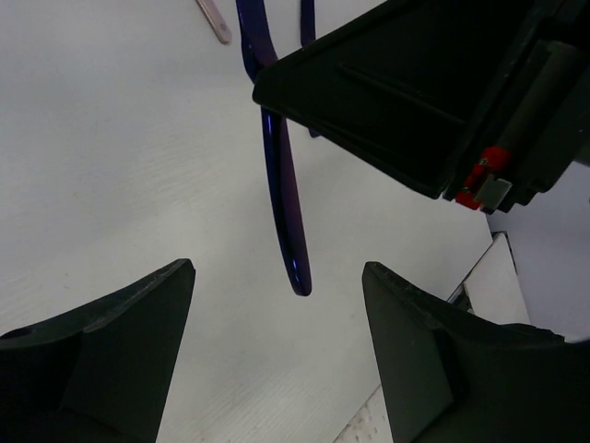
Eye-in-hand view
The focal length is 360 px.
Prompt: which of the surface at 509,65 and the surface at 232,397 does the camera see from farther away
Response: the surface at 232,397

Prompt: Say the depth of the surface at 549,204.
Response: around 23.4 inches

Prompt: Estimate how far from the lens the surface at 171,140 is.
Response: around 11.1 inches

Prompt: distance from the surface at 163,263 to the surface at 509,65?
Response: around 9.7 inches

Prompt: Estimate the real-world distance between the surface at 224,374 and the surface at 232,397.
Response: around 0.8 inches

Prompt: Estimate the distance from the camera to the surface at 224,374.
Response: around 11.5 inches

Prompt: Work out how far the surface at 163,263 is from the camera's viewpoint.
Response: around 10.7 inches

